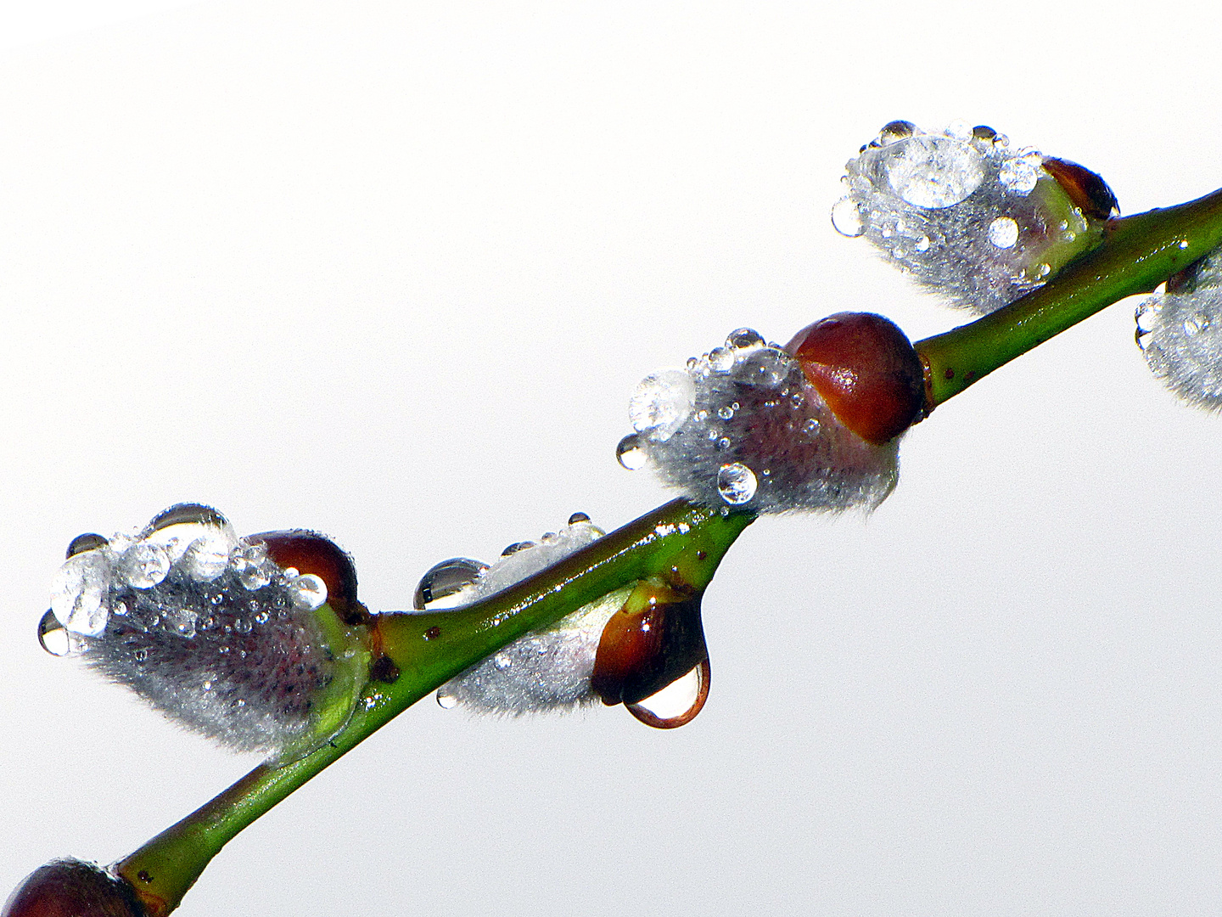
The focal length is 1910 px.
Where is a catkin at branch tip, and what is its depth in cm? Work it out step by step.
Position in the image: (969, 211)
Edge pixels: (847, 189), (1101, 231)
Apparent size = √((1101 - 847)² + (231 - 189)²) = 257 px
True size ≈ 1.1 cm
Distance from the camera = focal length × true size / apparent size = 1910 × 1.1 / 257 = 8.2 cm
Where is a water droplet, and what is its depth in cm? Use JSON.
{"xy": [933, 170], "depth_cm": 7.9}
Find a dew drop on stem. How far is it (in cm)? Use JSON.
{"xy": [446, 583], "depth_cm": 8.6}
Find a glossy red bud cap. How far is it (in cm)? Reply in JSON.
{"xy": [652, 652], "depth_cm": 7.4}
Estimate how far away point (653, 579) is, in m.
0.074
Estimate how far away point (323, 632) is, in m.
0.070
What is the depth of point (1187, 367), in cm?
8.8
